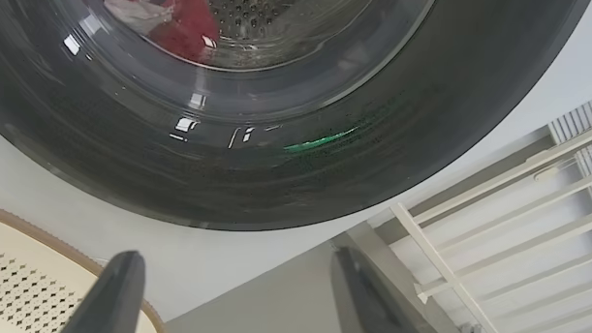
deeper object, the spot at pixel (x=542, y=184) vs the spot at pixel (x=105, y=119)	The spot at pixel (x=542, y=184)
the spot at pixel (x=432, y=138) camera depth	0.41 m
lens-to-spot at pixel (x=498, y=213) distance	1.91 m
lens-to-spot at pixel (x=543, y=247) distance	1.88 m
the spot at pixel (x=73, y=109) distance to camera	0.38 m
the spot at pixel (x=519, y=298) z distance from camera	2.08 m
